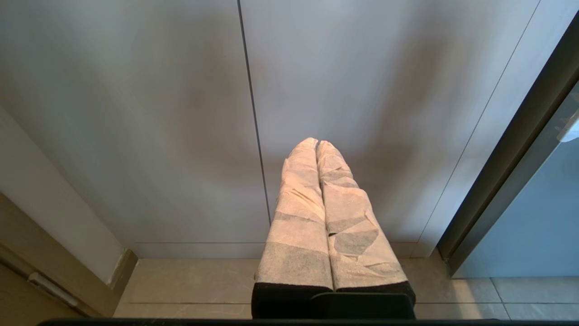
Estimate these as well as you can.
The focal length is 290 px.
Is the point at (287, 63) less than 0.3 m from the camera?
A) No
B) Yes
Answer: A)
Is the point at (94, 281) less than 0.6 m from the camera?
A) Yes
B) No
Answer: B)
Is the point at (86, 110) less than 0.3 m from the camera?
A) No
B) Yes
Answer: A)
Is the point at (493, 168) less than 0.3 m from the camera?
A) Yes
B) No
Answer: B)
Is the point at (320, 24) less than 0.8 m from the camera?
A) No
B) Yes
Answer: B)
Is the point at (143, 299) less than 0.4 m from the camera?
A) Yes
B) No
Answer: B)
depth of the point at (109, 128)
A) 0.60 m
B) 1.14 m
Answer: A)
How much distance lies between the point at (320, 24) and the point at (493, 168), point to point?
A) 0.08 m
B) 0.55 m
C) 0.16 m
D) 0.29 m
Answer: B)
